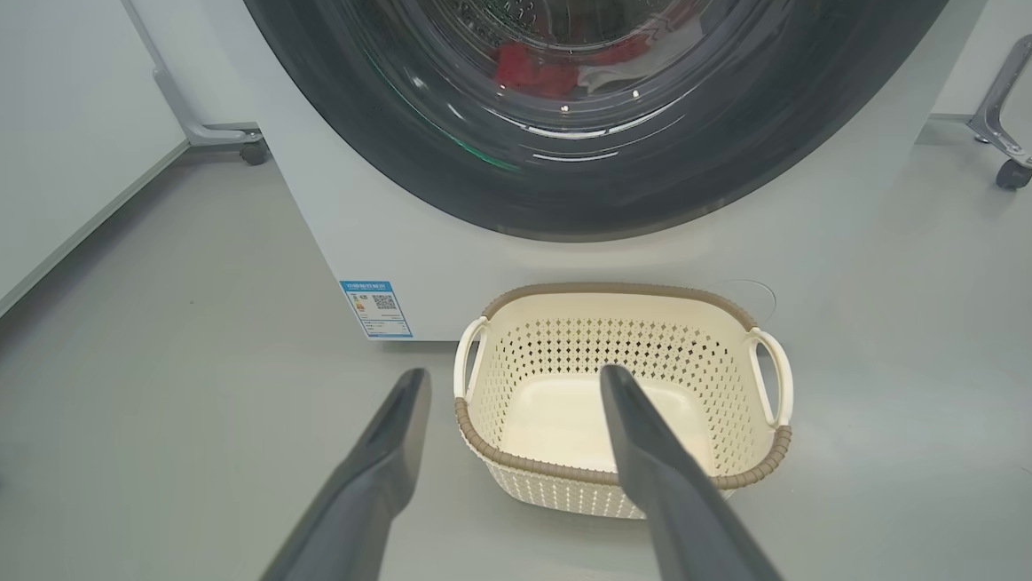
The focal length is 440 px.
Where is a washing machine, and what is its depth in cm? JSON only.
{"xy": [527, 136], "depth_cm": 36.2}
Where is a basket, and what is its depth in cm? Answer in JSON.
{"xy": [555, 330], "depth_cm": 51.3}
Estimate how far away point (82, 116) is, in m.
0.769
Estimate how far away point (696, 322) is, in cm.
47.0
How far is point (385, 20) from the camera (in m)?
0.322
